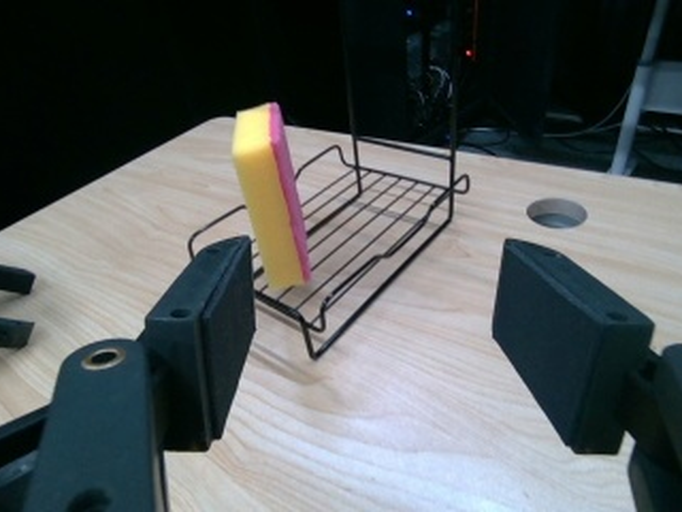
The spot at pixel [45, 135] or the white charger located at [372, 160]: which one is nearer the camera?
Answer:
I can't see the white charger here.
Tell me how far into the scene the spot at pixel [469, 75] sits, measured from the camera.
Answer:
1.902 m.
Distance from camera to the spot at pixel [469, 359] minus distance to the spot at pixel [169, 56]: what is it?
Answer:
-0.795 m.
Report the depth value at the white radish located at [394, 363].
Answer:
I'd need a view that shows the white radish, and this one doesn't.
